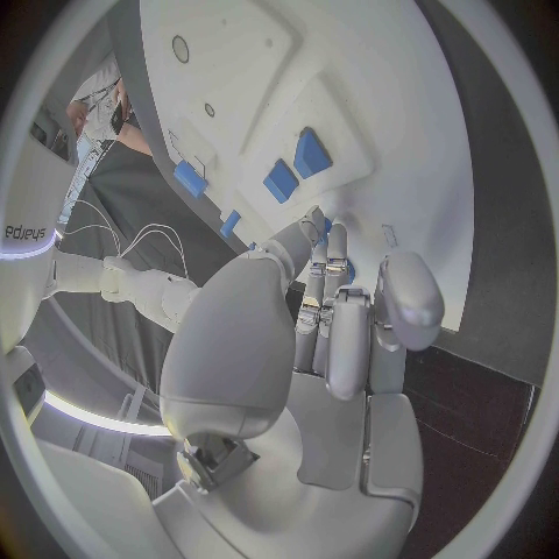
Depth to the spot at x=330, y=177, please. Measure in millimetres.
92 millimetres

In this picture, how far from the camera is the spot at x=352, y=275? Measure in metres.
0.167 metres

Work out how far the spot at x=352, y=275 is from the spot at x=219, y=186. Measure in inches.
8.9 inches

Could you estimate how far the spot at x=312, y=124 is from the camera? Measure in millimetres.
71 millimetres

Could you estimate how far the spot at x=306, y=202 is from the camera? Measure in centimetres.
13.7 centimetres

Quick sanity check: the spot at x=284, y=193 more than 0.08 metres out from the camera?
yes

